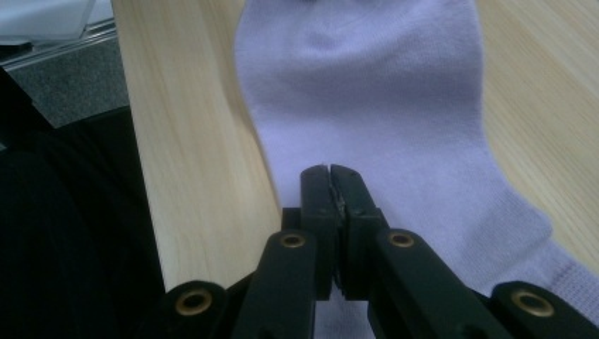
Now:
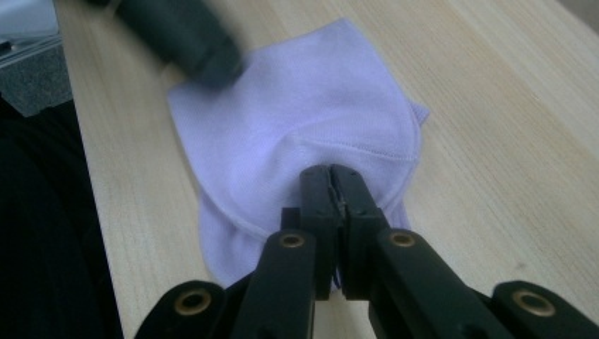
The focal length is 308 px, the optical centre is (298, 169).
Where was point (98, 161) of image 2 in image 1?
[163, 208]
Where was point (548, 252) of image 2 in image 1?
out of view
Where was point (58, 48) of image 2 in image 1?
[78, 52]
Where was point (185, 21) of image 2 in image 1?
moved
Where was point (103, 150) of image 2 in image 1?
[170, 195]
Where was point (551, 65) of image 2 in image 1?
out of view
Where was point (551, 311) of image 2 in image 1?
on the gripper
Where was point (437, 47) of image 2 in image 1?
[546, 103]
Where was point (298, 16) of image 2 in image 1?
hidden
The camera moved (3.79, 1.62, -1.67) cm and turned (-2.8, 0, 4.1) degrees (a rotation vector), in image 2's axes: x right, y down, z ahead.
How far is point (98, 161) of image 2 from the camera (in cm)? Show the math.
Match in image 1: (163, 208)
Lens distortion: small
Corrected for the turn = (163, 208) rotated by (2.8, 0, -4.1) degrees = (166, 202)
Parallax in x = 166 − 98 = 68 px
Pixels from centre = 166 − 298 = -132 px
Depth = (focal length × move right − pixels from centre × move ahead) / parallax = (308 × 3.79 − (-132) × (-1.67)) / 68 = (1167.32 − 220.44) / 68 = 946.88 / 68 = 13.9 cm
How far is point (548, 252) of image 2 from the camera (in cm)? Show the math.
Match in image 1: out of view, so can't triangulate
Depth ≈ 11.1 cm
